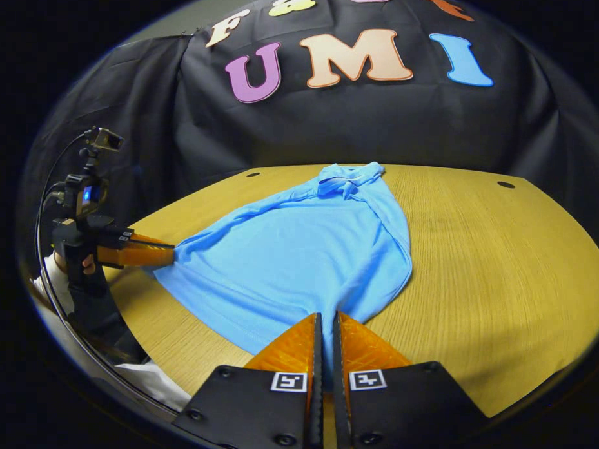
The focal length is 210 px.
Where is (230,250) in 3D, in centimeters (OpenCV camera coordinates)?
(-10.1, 4.1, 28.6)

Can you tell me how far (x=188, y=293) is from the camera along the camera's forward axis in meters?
0.207

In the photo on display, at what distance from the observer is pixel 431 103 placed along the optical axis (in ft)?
1.442

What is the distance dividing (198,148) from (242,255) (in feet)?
3.041

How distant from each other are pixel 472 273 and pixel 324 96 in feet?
2.378

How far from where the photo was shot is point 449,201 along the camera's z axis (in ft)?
0.985

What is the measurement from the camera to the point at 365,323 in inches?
5.61

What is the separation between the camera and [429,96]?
0.429 meters

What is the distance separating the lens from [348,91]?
54.6 centimetres

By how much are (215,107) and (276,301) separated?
992mm

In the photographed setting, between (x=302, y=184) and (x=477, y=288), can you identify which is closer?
(x=477, y=288)

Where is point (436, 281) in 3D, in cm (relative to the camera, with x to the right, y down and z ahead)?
(12.8, 6.2, 15.8)

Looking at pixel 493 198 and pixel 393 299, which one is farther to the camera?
pixel 493 198

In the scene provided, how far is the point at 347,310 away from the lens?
15.3 centimetres

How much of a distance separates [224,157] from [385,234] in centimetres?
90.7

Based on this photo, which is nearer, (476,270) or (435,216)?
(476,270)

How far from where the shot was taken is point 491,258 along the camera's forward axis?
15.5 cm

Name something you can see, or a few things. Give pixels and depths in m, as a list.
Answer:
- tabletop (493,274): 0.136 m
- shirt (300,261): 0.236 m
